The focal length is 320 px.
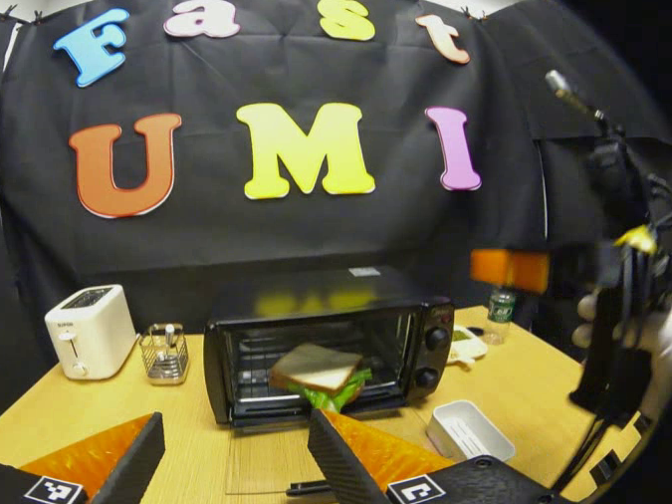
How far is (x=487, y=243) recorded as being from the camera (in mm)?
922

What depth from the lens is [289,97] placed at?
731 mm

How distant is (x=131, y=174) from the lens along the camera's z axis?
624 millimetres

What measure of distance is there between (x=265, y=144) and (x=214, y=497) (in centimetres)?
77.8

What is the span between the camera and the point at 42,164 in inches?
20.74

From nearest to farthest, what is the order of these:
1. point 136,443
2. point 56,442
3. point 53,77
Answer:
1. point 136,443
2. point 56,442
3. point 53,77

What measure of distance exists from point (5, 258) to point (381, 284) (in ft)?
2.924

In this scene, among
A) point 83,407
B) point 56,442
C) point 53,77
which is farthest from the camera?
point 53,77

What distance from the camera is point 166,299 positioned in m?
0.660

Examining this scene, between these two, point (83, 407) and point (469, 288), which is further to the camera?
point (469, 288)

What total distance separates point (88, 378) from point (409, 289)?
0.582 m

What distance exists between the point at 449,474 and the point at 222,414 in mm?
374

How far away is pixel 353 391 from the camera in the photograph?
389mm

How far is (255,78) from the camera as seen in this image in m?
0.698

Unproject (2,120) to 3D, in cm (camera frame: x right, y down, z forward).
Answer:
(-85.2, -47.9, 42.8)

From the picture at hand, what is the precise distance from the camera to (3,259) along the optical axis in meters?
0.467

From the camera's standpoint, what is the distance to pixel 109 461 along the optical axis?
0.213 feet

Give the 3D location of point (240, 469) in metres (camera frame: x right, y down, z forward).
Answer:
(-0.094, 0.300, 0.288)

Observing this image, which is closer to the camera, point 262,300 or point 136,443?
point 136,443

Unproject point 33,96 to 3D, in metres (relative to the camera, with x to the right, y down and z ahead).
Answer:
(-0.771, -0.555, 0.474)

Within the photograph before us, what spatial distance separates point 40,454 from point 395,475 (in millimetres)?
477

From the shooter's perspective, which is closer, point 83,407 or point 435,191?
point 83,407

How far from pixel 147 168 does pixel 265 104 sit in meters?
0.346
